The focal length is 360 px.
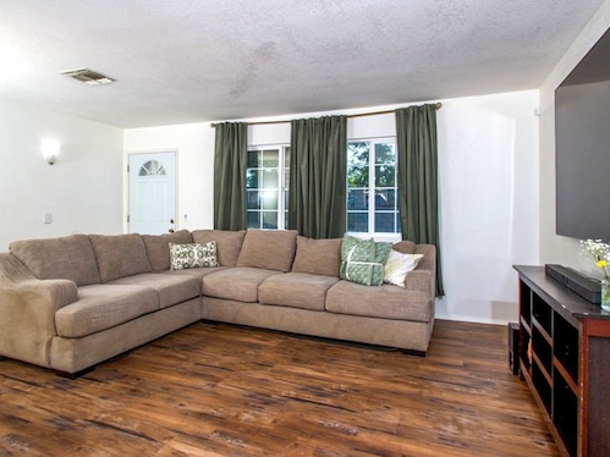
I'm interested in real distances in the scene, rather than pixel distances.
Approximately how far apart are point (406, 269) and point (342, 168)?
5.10 feet

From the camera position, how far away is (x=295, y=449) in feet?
5.95

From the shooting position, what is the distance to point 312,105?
4.22 meters

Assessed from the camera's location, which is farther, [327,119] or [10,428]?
[327,119]

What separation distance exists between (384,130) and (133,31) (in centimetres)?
280

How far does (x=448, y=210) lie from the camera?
4.01m

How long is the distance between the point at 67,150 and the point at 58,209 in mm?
811

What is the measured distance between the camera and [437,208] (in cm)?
391

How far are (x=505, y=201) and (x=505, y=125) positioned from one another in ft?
2.62

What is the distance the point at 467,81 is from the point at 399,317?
2.30 meters

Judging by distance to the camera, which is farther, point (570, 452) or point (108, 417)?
point (108, 417)

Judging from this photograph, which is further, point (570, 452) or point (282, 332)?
point (282, 332)

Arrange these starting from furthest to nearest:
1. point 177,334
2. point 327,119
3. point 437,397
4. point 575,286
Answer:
point 327,119
point 177,334
point 437,397
point 575,286

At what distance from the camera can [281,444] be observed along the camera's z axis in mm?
1851

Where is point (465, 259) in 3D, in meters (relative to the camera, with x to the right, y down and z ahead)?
(1.75, 0.34, 3.97)

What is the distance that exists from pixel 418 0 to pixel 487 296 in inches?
120

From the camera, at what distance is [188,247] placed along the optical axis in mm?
4299

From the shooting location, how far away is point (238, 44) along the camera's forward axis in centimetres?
263

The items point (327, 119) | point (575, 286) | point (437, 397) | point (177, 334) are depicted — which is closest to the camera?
point (575, 286)

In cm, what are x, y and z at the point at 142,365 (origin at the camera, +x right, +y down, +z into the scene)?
(-126, 106, 276)

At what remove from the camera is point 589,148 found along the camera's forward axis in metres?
2.07

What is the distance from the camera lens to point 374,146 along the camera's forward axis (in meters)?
4.33

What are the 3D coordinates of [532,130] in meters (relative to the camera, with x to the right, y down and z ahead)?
(2.34, -1.02, 3.71)
